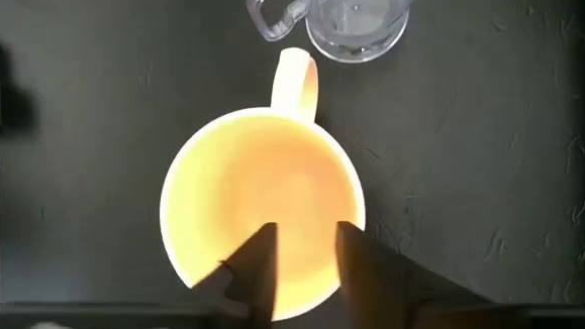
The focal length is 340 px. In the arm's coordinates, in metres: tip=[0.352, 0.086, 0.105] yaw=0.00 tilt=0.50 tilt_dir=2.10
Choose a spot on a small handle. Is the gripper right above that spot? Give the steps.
Small handle: at (274, 32)
Going straight down, the gripper lands at: (336, 221)
Gap right in the image ≈ -0.037 m
Gap up in the image ≈ 0.118 m
Image right, in the arm's axes = (cos(yaw), sin(yaw)) = (cos(0.00), sin(0.00)) = (1.000, 0.000)
Image up, in the arm's axes = (-sin(yaw), cos(yaw)) = (0.000, 1.000)
Move = gap right × image right + gap up × image up = -0.037 × (1.000, 0.000) + 0.118 × (0.000, 1.000) = (-0.037, 0.118) m
New position = tip + move = (0.352, 0.086) + (-0.037, 0.118) = (0.315, 0.204) m
Length of the move = √((-0.037)² + 0.118²) = 0.124 m
Lined up (within 0.02 m)? 0.124 ≥ 0.02, so no
